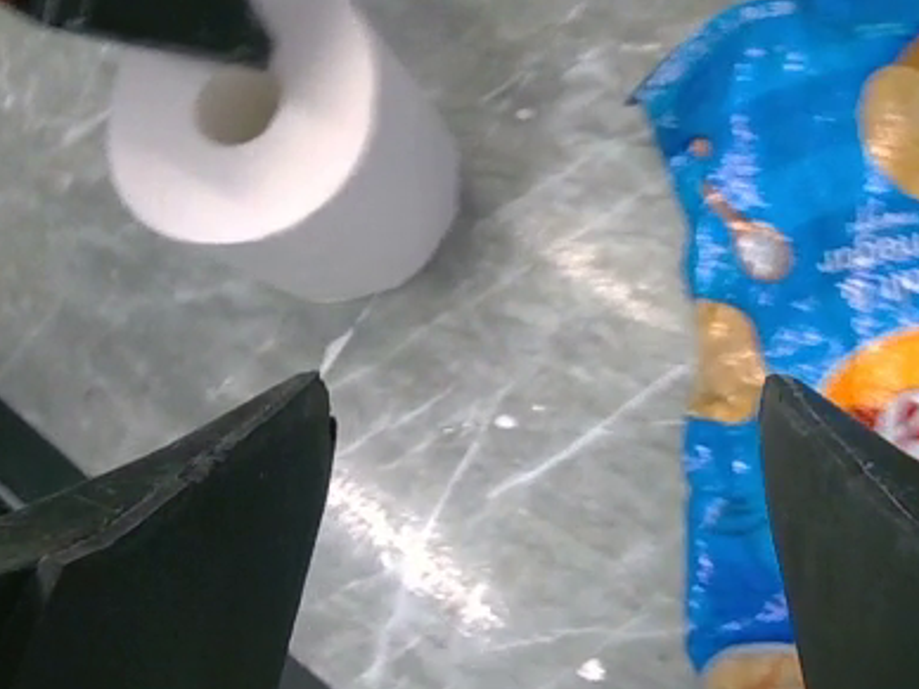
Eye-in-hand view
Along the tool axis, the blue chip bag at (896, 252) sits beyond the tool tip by 0.15 metres.
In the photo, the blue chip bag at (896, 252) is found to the right of the gripper.
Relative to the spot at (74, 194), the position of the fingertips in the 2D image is lower.
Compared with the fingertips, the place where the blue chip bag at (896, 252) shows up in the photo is higher.
